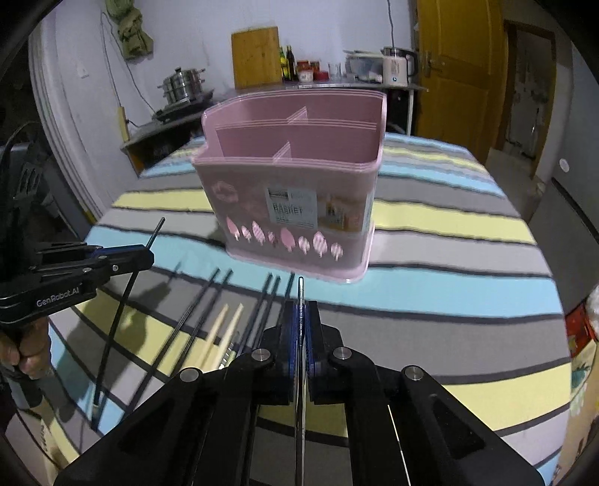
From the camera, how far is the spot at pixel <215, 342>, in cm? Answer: It's roughly 17.2 cm from the lens.
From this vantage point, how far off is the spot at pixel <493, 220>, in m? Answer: Its depth is about 0.217 m.
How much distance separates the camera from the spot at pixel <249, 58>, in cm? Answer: I'd say 107.4 cm.
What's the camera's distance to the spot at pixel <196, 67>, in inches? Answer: 42.8 in from the camera.
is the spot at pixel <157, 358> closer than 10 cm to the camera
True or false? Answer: False.
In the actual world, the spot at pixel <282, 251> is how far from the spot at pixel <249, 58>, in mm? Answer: It's about 1548 mm.
